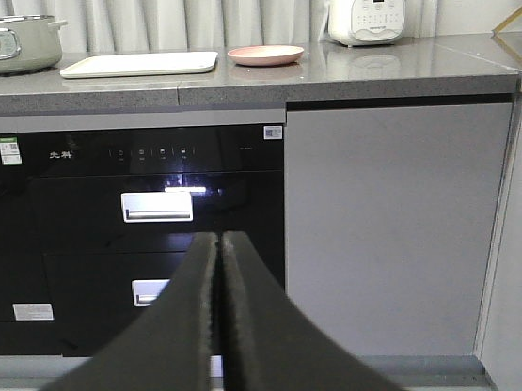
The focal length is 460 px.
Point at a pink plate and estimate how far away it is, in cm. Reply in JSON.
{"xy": [236, 54], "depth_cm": 126.2}
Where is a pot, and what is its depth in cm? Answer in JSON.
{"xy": [12, 43], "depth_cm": 116.9}
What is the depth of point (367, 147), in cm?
100.8
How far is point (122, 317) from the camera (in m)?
1.210
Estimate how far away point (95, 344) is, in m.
1.247
